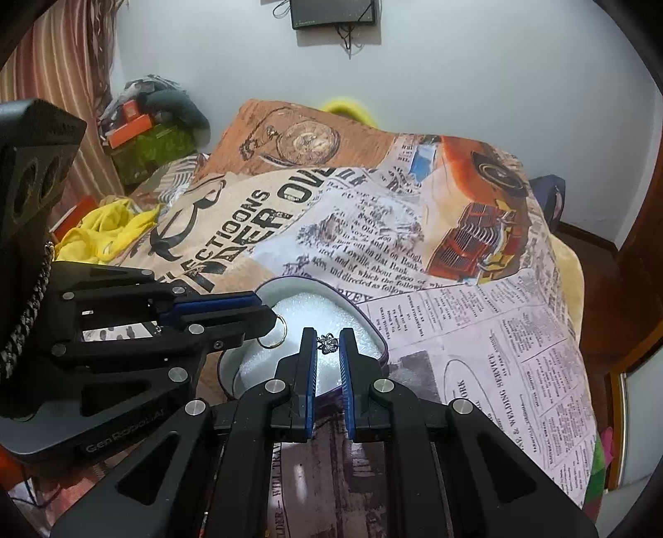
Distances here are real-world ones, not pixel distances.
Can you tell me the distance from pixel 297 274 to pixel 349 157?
1.103 ft

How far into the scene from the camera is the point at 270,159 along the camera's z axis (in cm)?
45.5

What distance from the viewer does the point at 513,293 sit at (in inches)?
7.54

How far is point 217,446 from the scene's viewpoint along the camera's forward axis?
0.06 m

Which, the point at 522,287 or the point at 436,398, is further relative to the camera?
the point at 522,287

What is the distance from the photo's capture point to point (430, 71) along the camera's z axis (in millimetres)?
832

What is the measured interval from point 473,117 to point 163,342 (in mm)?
1397

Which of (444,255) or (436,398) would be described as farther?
(444,255)

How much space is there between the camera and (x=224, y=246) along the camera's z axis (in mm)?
252

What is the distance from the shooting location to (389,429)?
0.06 meters

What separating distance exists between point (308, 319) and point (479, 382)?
0.13 m

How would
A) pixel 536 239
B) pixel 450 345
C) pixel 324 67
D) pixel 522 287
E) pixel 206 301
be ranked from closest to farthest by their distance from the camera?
pixel 206 301, pixel 450 345, pixel 522 287, pixel 536 239, pixel 324 67

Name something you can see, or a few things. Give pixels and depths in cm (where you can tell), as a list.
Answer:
- open heart-shaped tin (374, 331): 14.8 cm
- ring (273, 333)

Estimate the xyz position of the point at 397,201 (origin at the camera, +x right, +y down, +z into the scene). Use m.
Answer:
(0.087, -0.084, 0.283)

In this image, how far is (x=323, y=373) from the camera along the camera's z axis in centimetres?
14.0

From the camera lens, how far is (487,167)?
436 millimetres

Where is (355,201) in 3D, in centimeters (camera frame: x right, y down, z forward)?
(3.5, -7.9, 27.2)

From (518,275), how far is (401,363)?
0.562ft
